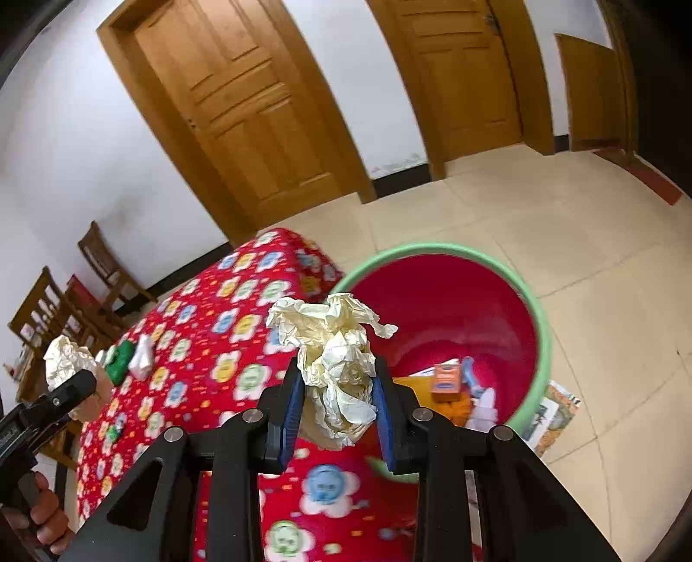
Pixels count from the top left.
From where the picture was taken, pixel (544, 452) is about 0.27 meters away.
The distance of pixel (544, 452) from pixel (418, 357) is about 0.28 meters.
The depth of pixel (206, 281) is 0.41 meters.
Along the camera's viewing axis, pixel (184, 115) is 1.16 meters out.
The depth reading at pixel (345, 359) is 0.09 meters.
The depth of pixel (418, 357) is 0.44 meters.
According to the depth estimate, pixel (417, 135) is 1.21 meters from the camera.
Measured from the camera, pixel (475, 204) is 1.14 meters away.
